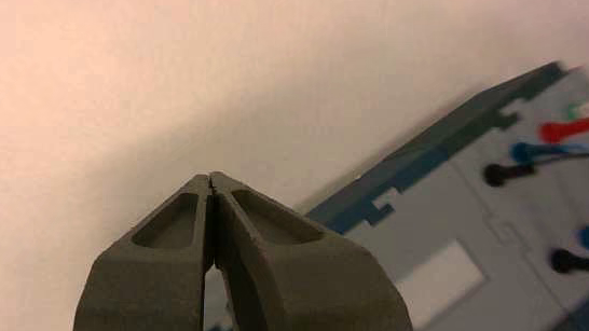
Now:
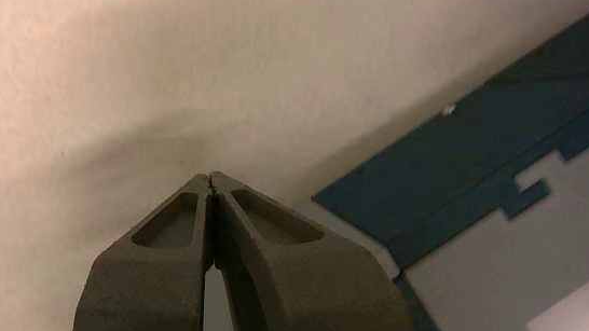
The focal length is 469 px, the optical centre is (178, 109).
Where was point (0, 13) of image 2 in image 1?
[73, 118]
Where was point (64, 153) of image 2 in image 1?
[109, 208]
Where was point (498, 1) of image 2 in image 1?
[385, 109]
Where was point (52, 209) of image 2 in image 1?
[100, 247]
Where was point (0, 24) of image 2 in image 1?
[73, 125]
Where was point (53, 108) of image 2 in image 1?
[103, 178]
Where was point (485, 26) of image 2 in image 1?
[379, 124]
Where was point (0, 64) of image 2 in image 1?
[71, 150]
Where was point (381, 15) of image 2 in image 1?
[312, 118]
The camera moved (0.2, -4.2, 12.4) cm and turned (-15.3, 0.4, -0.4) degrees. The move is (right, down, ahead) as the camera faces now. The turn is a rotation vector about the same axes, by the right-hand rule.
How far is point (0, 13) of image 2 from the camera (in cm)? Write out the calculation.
Match in image 1: (73, 118)
Lens distortion: small
Corrected for the turn = (73, 118) rotated by (15.3, -0.4, 0.4) degrees = (67, -11)
Disparity in x = 67 − 0 = 67 px
Pixels from centre = 67 − 178 = -111 px
Depth = (focal length × move right − pixels from centre × move ahead) ÷ disparity = (469 × 0.2 − (-111) × 12.4) ÷ 67 = (93.8 − (-1376.4)) ÷ 67 = 1470.2 ÷ 67 = 21.9 cm
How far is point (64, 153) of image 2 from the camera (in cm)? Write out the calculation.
Match in image 1: (109, 208)
Lens distortion: small
Corrected for the turn = (109, 208) rotated by (15.3, -0.4, 0.4) degrees = (107, 81)
Disparity in y = 81 − 153 = -72 px
Pixels from centre = 81 − 109 = -28 px
Depth = (focal length × move down − pixels from centre × move ahead) ÷ disparity = (469 × (-4.2) − (-28) × 12.4) ÷ (-72) = (-1969.8 − (-347.2)) ÷ (-72) = -1622.6 ÷ (-72) = 22.5 cm
